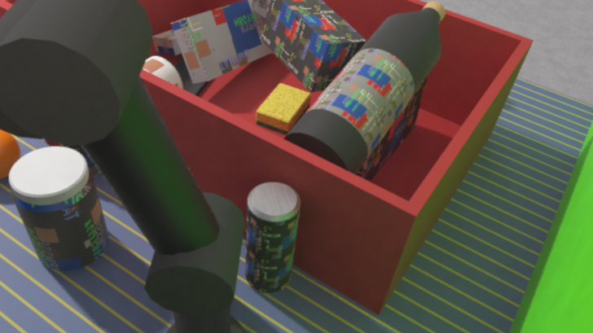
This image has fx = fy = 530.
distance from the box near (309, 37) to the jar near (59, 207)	35.2 cm
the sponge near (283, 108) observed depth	80.1 cm
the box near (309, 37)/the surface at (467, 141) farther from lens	the box near (309, 37)
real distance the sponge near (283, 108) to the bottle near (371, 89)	23.5 cm
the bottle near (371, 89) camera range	59.0 cm
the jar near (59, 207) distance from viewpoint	52.5 cm
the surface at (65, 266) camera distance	58.4 cm
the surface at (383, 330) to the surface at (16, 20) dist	45.6 cm
